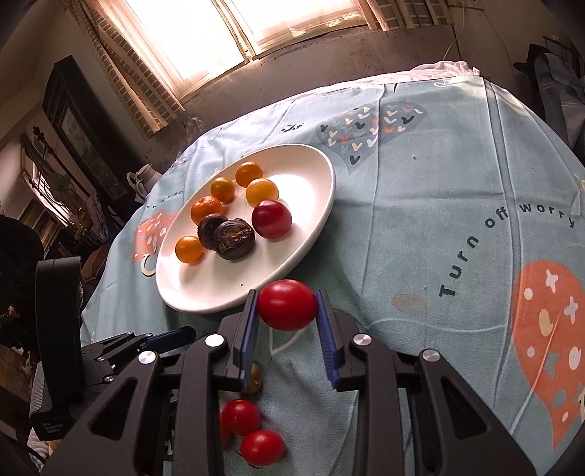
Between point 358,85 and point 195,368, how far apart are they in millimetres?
566

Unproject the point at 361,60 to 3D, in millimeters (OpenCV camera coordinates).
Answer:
(297, -760, 745)

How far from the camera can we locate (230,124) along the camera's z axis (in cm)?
62.8

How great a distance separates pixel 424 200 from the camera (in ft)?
0.61

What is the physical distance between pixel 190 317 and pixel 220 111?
45.44 inches

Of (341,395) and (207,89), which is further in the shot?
(207,89)

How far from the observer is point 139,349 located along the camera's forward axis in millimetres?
154

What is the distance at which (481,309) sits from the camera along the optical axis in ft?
0.36

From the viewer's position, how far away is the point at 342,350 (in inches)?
2.95

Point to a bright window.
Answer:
(232, 26)

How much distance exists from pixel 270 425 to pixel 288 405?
23mm

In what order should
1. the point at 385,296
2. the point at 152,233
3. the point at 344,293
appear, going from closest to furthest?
the point at 385,296
the point at 344,293
the point at 152,233

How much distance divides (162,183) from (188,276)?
1.406 feet

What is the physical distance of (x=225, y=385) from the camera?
0.212ft

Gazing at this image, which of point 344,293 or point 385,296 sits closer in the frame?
point 385,296

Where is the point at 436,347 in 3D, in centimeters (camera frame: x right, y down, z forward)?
(9.2, 7.0, 11.5)

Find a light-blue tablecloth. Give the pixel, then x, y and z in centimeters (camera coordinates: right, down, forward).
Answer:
[423, 226], at (11.1, -1.0, 17.3)

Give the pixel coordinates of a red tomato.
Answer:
(287, 305)

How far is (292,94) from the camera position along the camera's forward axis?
0.94m

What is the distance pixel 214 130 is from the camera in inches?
26.02
